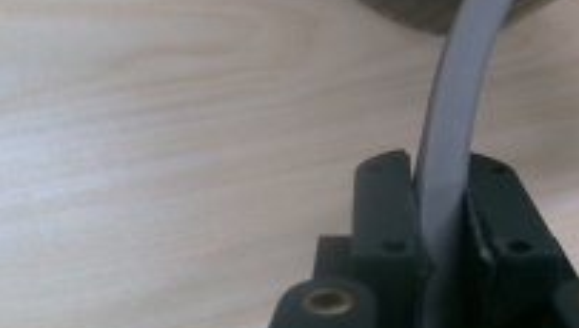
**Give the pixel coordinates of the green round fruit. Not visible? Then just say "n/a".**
n/a

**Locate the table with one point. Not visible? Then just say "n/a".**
(55, 109)

